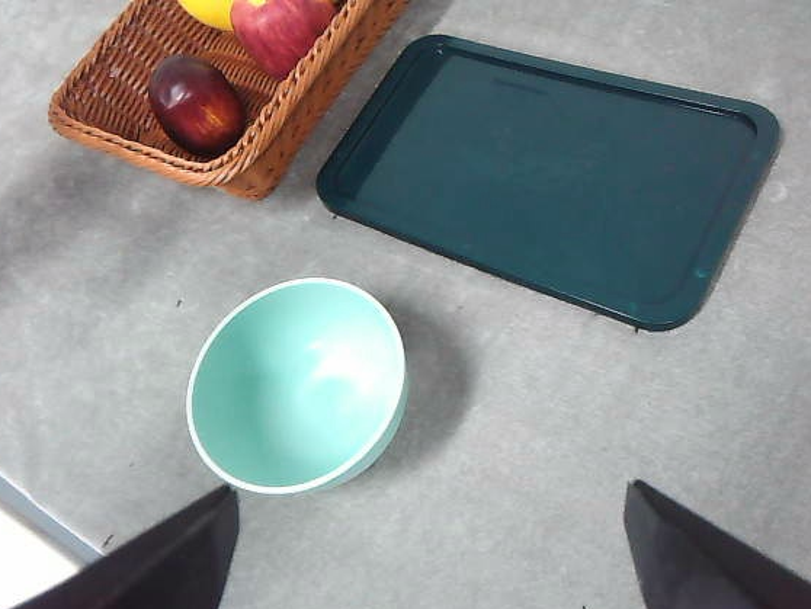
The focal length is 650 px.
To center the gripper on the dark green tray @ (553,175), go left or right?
Going by the photo, right.
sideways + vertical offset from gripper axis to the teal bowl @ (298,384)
Move the gripper 8.2 cm to the left and 9.4 cm down.
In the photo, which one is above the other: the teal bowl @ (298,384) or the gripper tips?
In the photo, the teal bowl @ (298,384) is above the gripper tips.
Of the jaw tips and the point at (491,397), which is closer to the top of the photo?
The point at (491,397) is closer to the top edge than the jaw tips.
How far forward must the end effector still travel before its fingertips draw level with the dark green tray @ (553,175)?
About 32.6 cm.
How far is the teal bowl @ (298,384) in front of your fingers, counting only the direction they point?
Around 26.0 cm forward.
